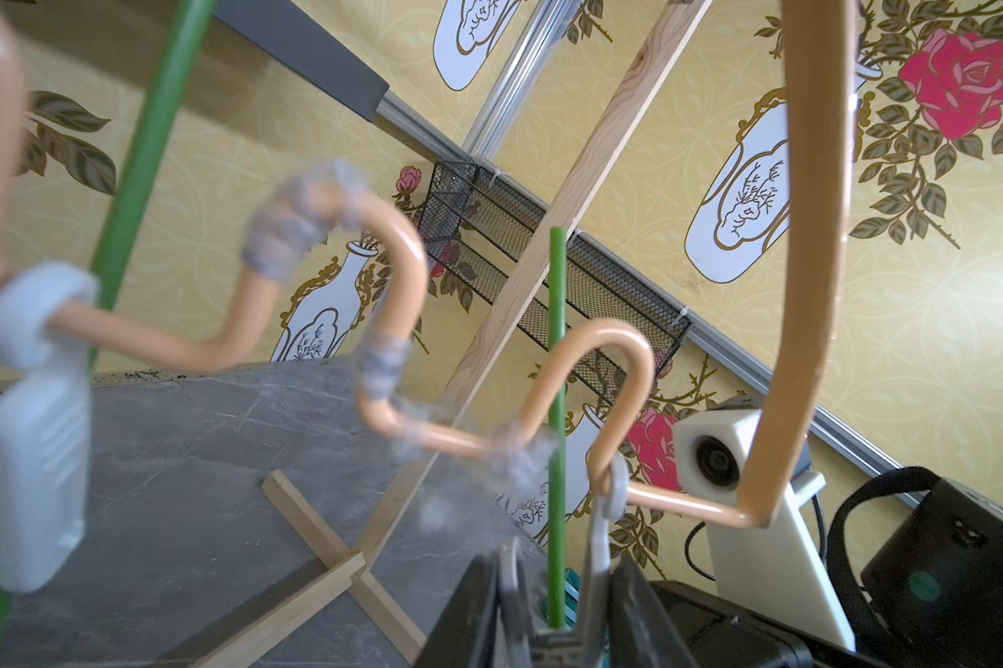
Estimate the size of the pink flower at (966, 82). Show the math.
Actual span: about 12.5 cm
Endpoints: (924, 43), (1001, 115)
Span in pixels = sqrt((1001 - 924)^2 + (115 - 43)^2) = 105 px
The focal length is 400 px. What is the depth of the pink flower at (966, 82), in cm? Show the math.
Distance from the camera = focal length * actual span / span in pixels = 400 * 12.5 / 105 = 47.6 cm
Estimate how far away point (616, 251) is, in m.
0.654
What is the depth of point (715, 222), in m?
0.606
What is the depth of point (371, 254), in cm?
67.5
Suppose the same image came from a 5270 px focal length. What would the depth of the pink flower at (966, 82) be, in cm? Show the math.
Distance from the camera = focal length * actual span / span in pixels = 5270 * 12.5 / 105 = 627.4 cm
